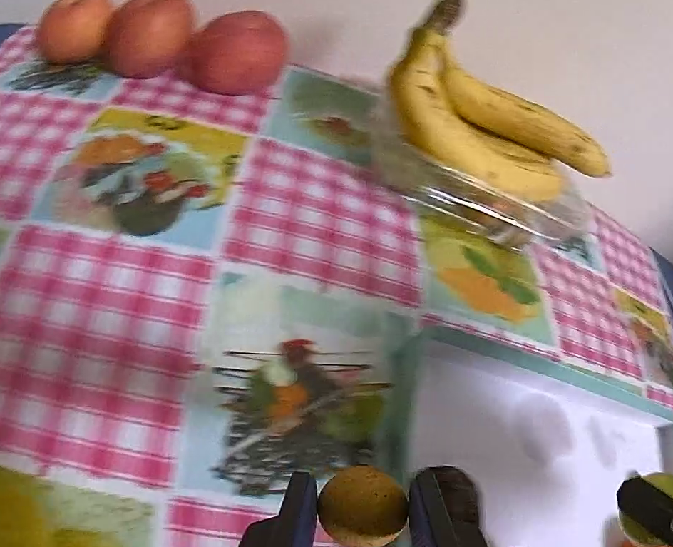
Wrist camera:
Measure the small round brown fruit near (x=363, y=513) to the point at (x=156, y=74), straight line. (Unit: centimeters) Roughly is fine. 35 cm
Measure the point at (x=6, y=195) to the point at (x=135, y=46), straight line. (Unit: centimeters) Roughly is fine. 15 cm
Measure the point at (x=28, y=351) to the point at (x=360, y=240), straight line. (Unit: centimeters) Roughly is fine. 20 cm
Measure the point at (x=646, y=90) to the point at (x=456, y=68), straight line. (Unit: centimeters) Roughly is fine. 25 cm
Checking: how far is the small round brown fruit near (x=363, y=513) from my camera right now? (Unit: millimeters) 99 mm
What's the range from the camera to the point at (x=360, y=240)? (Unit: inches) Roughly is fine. 11 in
